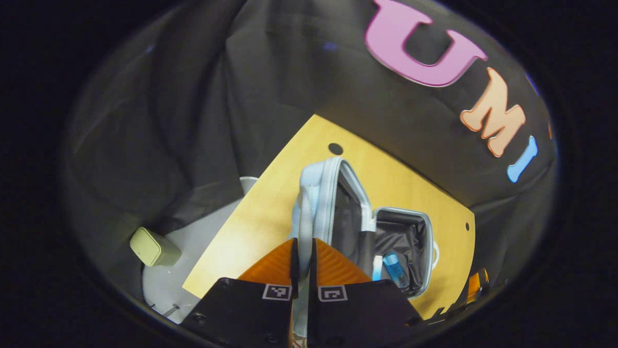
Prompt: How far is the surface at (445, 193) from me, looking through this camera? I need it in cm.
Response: The surface at (445, 193) sits about 61.3cm away.

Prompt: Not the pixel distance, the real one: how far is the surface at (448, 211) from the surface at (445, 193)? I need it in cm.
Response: ~11.6cm

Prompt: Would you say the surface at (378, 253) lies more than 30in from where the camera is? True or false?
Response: False

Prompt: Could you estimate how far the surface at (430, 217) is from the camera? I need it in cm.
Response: It's 49.7cm away.

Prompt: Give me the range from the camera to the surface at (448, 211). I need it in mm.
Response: It's roughly 546mm from the lens.

